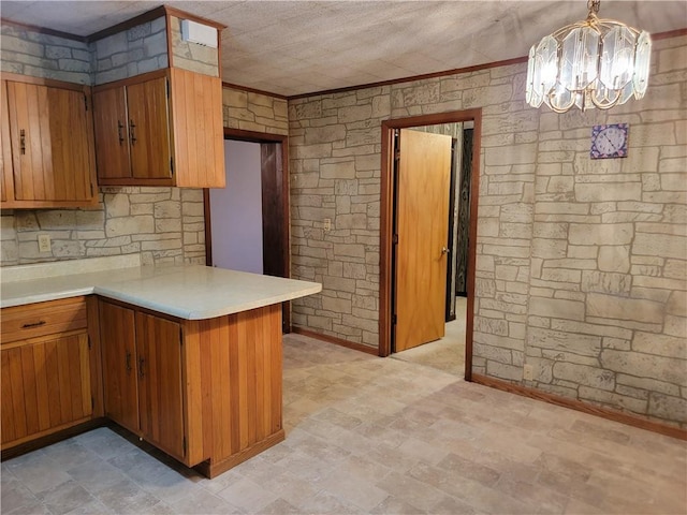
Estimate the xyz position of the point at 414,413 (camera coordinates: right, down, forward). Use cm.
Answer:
(48, 106, 320)

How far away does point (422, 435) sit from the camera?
291cm

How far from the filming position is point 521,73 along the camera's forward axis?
3.31 m

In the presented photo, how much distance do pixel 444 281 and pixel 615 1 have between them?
2.95 metres

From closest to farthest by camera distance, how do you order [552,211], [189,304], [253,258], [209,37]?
[189,304]
[209,37]
[552,211]
[253,258]

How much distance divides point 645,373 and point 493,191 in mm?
1549

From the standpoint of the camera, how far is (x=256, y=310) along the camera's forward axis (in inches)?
103

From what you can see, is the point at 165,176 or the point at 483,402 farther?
the point at 483,402

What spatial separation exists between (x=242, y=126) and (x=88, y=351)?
7.82 ft

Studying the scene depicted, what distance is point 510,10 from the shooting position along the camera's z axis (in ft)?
8.09

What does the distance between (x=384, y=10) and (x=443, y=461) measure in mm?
2459

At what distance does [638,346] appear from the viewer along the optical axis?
298 centimetres

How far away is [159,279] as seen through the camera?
2992 millimetres

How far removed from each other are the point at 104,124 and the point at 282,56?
1.27 meters

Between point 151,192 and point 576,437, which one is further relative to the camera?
point 151,192

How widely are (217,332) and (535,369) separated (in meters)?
2.30

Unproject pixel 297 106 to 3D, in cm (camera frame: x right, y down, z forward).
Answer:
(-45, -149, 468)

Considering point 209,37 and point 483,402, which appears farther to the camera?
point 483,402

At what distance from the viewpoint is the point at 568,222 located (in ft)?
10.4

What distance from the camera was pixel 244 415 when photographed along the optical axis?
8.56 feet

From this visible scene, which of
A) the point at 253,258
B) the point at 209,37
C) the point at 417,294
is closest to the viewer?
the point at 209,37

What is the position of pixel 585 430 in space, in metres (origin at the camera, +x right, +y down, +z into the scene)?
(1.52, 1.09, 2.97)

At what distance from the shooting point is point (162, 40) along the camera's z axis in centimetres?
261
